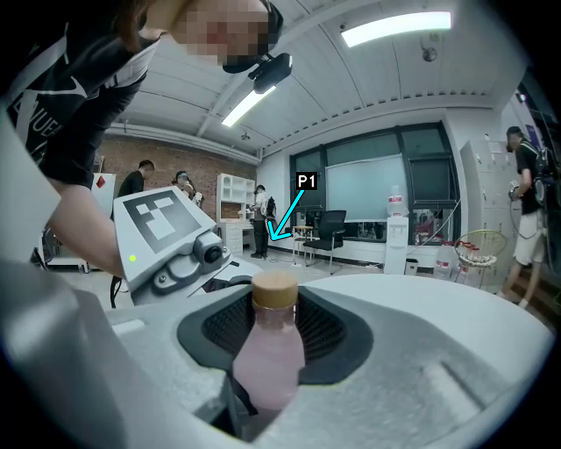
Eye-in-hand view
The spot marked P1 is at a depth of 3.39 m.
